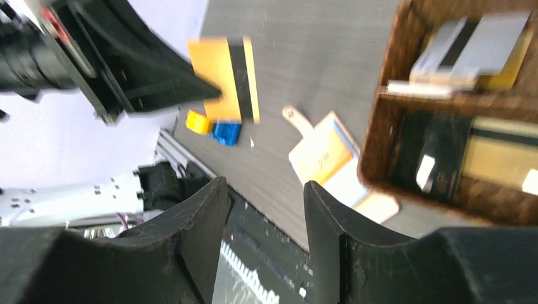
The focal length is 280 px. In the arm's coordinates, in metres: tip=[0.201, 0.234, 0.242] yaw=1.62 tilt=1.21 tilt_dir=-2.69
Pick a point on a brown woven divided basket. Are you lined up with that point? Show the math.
Brown woven divided basket: at (490, 204)
Where the gripper would land if it went straight down: (391, 189)
Error right in the image ≈ 0.064 m
Error up in the image ≈ -0.014 m
Image right, in the arm's axes = (cos(yaw), sin(yaw)) = (cos(1.62), sin(1.62)) = (-0.049, 0.999)
Image up, in the arm's axes = (-sin(yaw), cos(yaw)) = (-0.999, -0.049)
Move = error right × image right + error up × image up = 0.064 × (-0.049, 0.999) + (-0.014) × (-0.999, -0.049) = (0.011, 0.065) m
Target = tip + move = (0.201, 0.234) + (0.011, 0.065) = (0.212, 0.299) m
Distance to move = √(0.011² + 0.065²) = 0.066 m
Lined up (within 0.02 m)? 0.066 ≥ 0.02, so no
